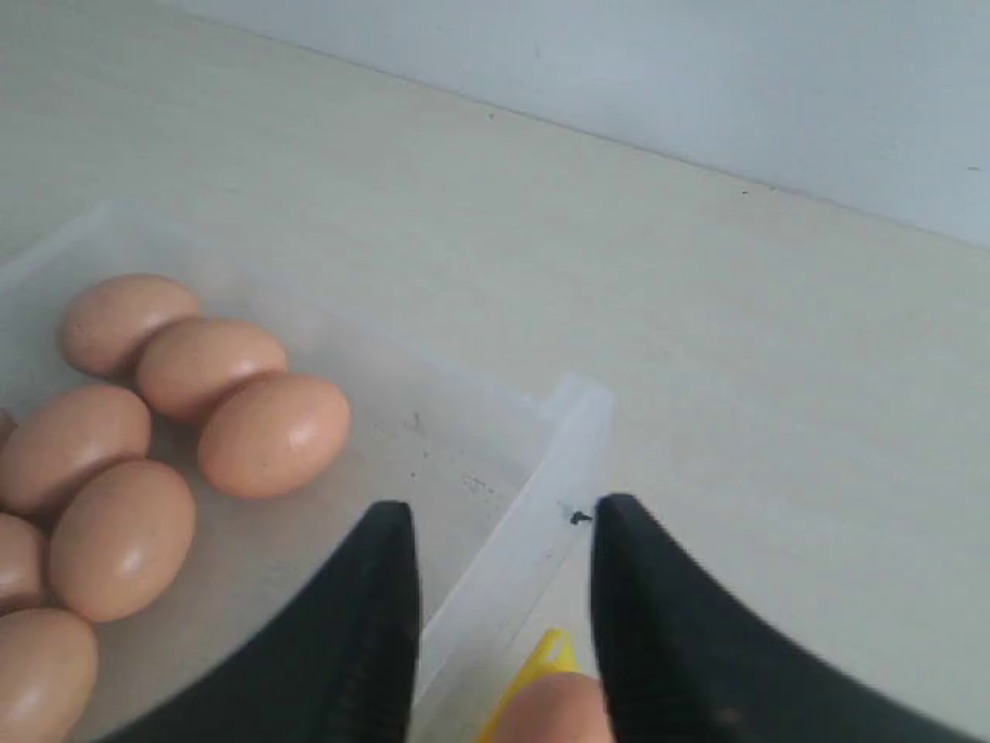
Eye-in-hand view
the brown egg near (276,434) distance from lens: 27.7 centimetres
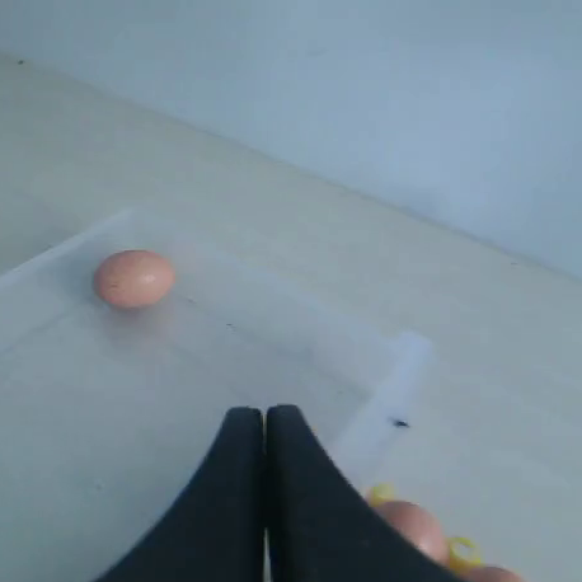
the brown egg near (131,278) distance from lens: 43.3 centimetres
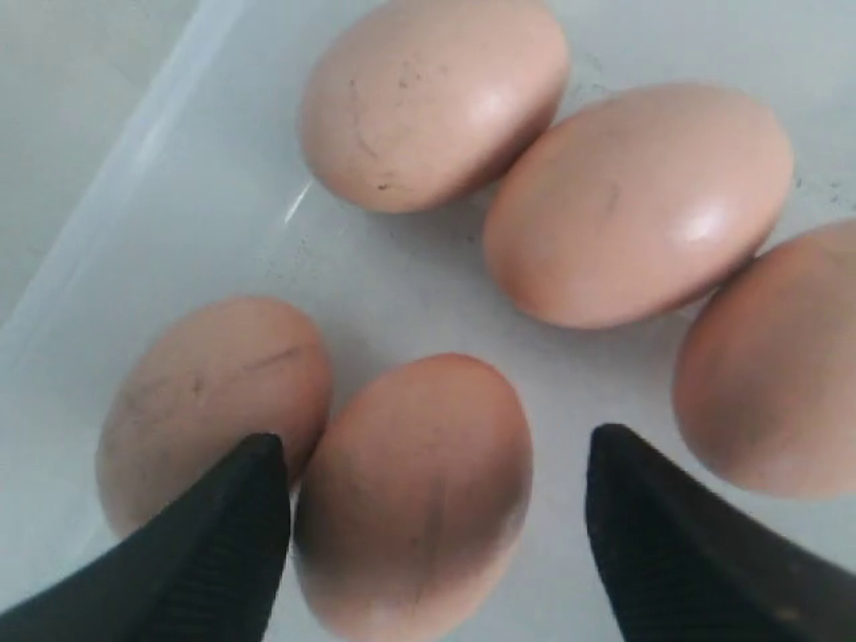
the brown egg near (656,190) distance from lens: 11.6 centimetres
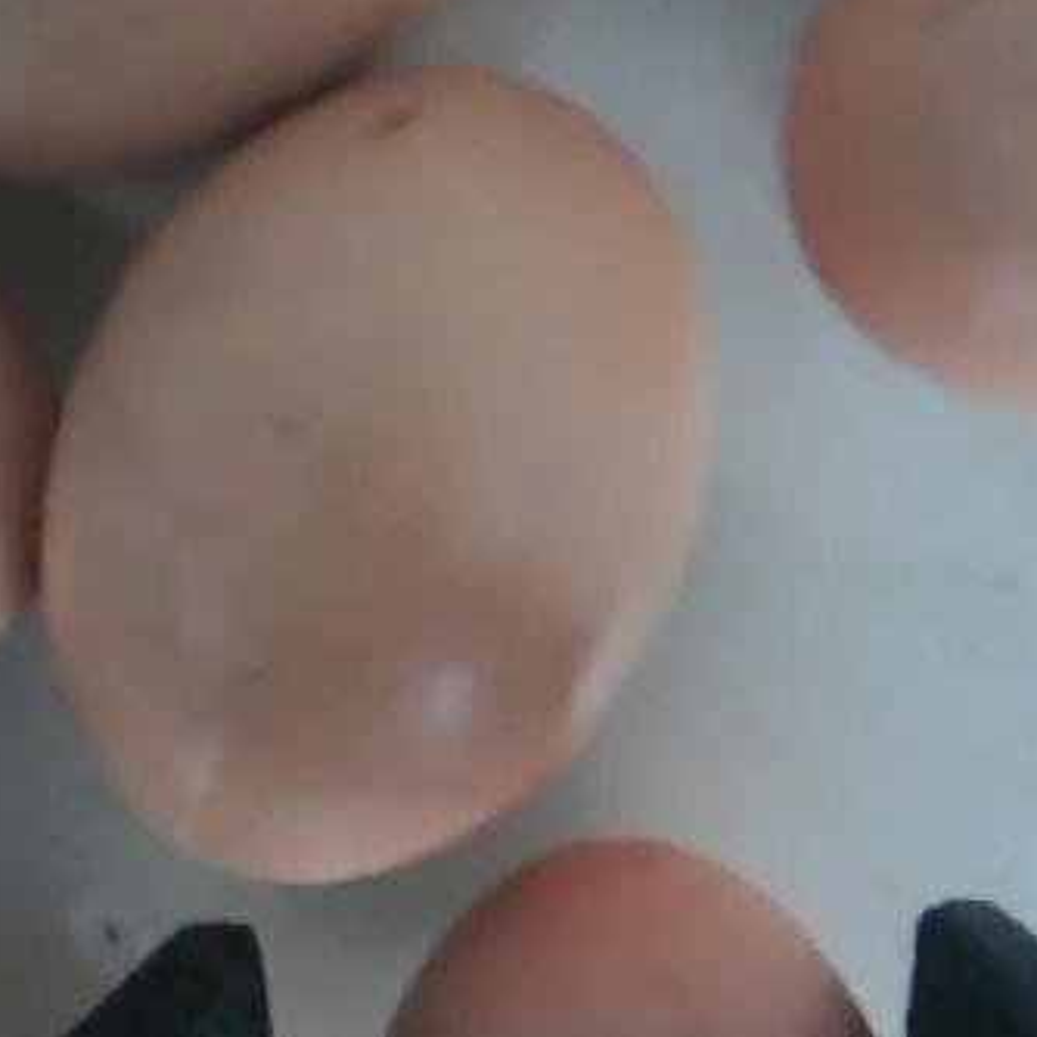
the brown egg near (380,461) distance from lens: 9.0 centimetres
